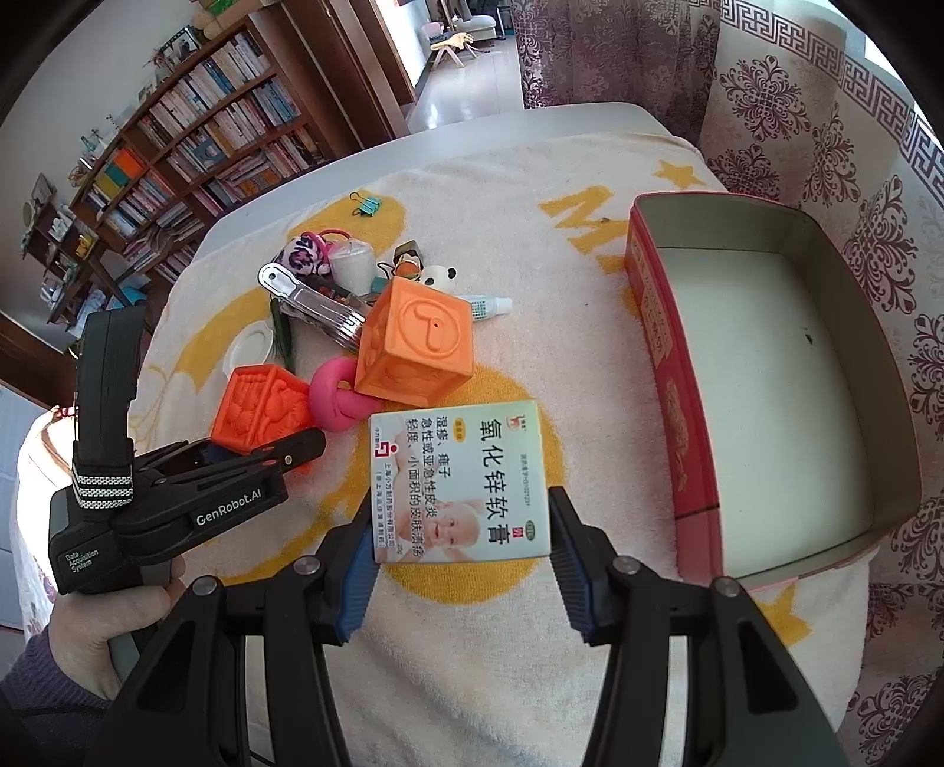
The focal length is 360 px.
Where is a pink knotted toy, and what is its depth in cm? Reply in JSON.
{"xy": [336, 408], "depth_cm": 20.4}
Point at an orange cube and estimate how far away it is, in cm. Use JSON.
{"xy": [414, 358], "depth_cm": 18.5}
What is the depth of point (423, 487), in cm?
9.7
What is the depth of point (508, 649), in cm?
16.6
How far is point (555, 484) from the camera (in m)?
0.198
